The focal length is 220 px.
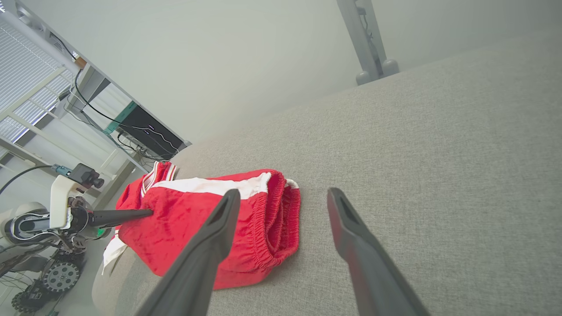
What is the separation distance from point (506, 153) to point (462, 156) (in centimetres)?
3.1

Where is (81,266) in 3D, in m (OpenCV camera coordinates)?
(-1.308, 0.722, 1.376)

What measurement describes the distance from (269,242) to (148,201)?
0.924ft

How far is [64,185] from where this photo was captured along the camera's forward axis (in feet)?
0.99

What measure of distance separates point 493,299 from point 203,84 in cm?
89.2

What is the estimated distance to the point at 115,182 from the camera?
75.99 inches

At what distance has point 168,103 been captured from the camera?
967mm

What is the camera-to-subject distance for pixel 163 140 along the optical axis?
1468 millimetres

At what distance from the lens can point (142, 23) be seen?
0.69m

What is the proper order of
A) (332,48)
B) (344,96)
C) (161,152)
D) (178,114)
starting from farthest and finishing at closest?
(161,152) > (178,114) > (332,48) > (344,96)

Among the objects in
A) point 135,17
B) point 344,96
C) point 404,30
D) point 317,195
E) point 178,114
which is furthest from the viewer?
point 178,114

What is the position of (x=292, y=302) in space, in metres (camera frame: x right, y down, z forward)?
(0.012, 0.135, 0.200)

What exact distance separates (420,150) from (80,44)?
1.20 metres

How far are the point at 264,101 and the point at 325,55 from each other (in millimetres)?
278

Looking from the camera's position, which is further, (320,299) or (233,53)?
(233,53)

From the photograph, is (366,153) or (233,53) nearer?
(366,153)

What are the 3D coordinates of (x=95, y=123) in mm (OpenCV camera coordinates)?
(-1180, -213, 1361)

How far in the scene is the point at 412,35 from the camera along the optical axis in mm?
522

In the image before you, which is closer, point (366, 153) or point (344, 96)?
point (366, 153)

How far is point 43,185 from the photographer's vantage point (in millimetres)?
1696

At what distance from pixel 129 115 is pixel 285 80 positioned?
43.96 inches

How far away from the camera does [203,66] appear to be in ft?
2.49

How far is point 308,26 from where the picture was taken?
1.858 ft
